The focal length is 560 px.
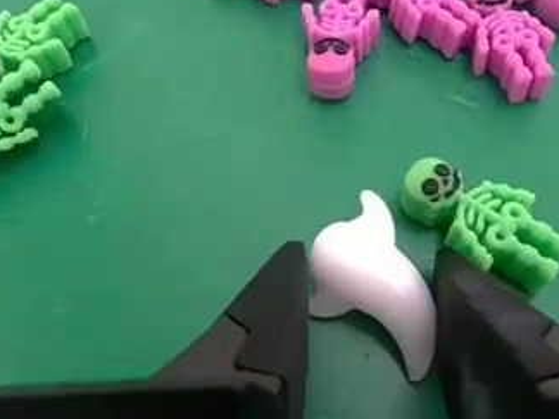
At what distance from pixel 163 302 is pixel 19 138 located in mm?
51

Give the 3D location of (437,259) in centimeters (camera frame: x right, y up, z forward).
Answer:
(2.9, -0.9, 10.2)

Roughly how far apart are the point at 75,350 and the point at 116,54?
0.257 feet

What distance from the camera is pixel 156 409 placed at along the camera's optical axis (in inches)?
1.47

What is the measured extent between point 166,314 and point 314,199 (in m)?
0.041

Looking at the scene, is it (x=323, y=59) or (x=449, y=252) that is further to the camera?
(x=323, y=59)

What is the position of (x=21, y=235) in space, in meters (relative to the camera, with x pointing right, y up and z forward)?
(-0.057, -0.006, 0.128)

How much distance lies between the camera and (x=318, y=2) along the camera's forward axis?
0.156 metres

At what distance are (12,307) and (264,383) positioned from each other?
8.0 centimetres

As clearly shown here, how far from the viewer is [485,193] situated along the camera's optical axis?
118 millimetres

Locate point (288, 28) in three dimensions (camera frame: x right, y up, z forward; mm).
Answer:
(3, 50, 153)

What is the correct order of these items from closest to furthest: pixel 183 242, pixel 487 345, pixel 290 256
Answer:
pixel 487 345, pixel 290 256, pixel 183 242

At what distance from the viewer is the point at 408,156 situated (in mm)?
132

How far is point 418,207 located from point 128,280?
64 millimetres

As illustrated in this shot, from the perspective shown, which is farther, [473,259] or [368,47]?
[368,47]

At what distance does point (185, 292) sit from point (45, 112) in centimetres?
6.2

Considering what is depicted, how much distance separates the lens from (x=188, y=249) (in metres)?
0.124

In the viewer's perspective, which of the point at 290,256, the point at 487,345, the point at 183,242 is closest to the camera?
the point at 487,345

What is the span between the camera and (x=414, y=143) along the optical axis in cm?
13.3

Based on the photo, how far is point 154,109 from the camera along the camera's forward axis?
142 millimetres

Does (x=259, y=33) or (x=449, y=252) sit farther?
(x=259, y=33)

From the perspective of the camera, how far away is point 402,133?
0.442ft

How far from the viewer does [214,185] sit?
131mm
